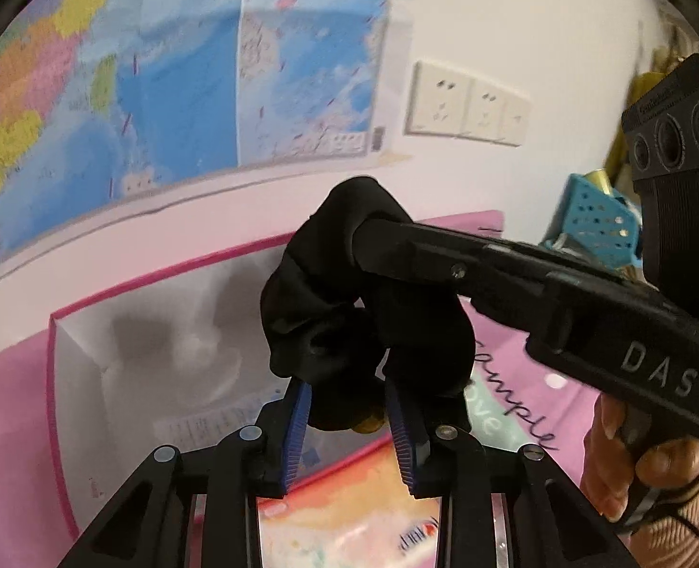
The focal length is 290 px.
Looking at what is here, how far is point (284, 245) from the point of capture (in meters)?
0.24

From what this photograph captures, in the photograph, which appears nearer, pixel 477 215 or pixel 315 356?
pixel 315 356

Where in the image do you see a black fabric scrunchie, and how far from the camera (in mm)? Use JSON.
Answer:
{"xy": [347, 301], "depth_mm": 111}

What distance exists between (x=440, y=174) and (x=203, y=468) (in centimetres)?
38.3

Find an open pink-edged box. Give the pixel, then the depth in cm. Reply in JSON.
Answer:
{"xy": [124, 344], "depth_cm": 20.8}

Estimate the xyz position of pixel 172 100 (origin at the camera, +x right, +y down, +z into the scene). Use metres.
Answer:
(-0.134, -0.143, 0.161)

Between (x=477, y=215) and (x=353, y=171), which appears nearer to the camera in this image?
(x=353, y=171)

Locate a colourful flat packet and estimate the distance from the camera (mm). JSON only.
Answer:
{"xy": [347, 506], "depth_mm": 134}

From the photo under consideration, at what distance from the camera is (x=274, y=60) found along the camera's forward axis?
0.18m

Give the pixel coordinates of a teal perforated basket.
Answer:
(595,215)

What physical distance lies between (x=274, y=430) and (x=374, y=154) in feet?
0.93

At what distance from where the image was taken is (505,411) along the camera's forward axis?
9.49 inches

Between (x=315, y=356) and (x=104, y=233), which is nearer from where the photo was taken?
(x=315, y=356)

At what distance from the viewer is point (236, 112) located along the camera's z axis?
197 mm

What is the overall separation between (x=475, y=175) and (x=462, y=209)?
60 millimetres

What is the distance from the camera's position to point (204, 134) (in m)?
0.20

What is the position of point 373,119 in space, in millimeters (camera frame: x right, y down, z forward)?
(24, -165, 261)

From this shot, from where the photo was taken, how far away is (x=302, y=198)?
0.28m

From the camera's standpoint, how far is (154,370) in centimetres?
22.3

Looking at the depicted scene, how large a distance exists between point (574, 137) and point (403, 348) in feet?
2.25

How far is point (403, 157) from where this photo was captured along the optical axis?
0.31 m
